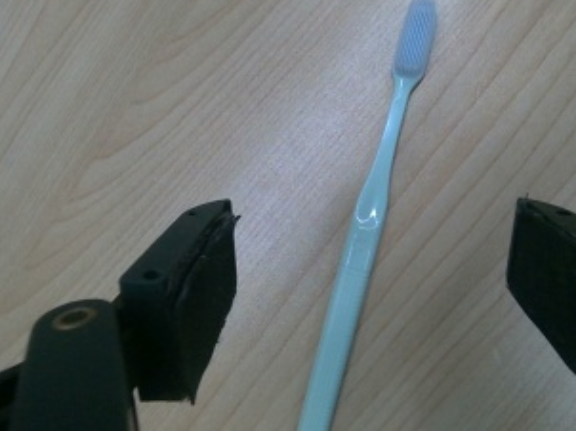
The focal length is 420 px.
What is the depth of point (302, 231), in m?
0.17
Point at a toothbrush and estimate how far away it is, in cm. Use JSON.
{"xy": [411, 63], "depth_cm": 15.4}
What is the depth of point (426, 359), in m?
0.17
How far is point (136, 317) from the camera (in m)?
0.07
